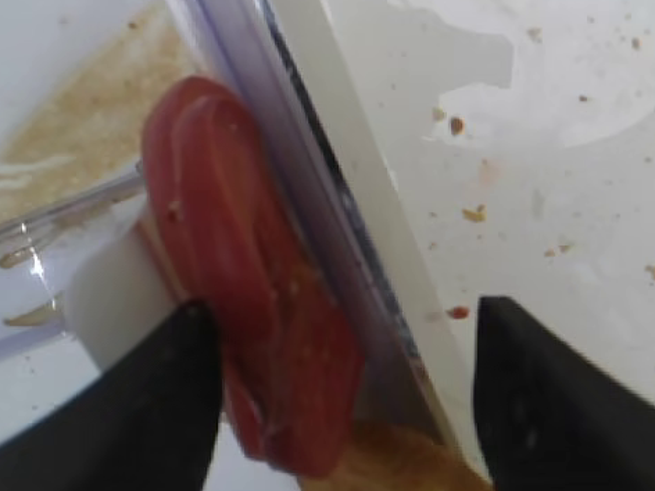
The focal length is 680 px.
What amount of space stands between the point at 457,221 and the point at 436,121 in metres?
0.03

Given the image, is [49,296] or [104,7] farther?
[49,296]

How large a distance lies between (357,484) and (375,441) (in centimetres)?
1.3

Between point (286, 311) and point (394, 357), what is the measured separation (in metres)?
0.06

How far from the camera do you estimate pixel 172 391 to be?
9.5 centimetres

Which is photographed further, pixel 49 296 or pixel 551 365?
pixel 49 296

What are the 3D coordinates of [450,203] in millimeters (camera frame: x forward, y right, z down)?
(174, 32, -11)

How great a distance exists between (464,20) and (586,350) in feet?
0.33

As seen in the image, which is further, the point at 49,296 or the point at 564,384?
the point at 49,296

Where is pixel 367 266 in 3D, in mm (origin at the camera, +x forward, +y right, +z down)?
(171, 10, 5)

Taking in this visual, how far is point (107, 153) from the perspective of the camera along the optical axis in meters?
0.17

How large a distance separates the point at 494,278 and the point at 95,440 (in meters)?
0.13

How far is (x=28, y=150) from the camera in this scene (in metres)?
0.17

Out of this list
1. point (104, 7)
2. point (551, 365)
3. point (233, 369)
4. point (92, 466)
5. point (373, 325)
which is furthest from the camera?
point (373, 325)

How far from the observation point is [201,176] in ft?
0.37

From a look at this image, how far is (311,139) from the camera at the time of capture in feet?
0.53

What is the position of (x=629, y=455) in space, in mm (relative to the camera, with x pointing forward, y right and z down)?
(70, 30, 21)

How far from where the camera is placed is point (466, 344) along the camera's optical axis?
0.20m

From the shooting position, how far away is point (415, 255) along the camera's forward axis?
18.1 cm

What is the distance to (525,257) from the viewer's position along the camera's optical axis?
0.18 metres

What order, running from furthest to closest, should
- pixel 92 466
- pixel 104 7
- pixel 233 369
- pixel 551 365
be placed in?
pixel 104 7 > pixel 233 369 > pixel 551 365 > pixel 92 466

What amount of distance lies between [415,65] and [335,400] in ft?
0.25

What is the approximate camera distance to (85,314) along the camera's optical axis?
0.12m
